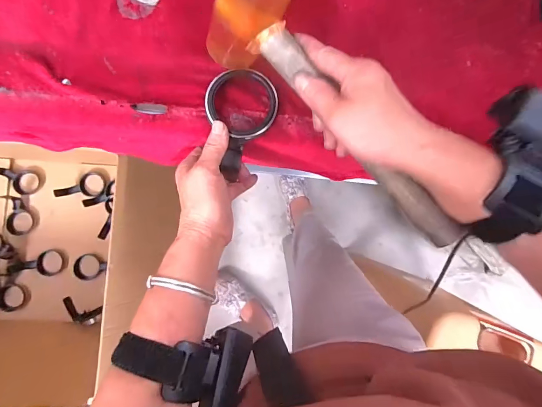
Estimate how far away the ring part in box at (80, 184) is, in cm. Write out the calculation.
Opposite edges: (56, 197), (102, 173)
Real size: about 15.0 cm
Apparent size = sqrt((102 - 56)^2 + (197 - 173)^2) = 52 px
Focal length: about 330 px
Depth = focal length * real size / apparent size = 330 * 15.0 / 52 = 95.2 cm
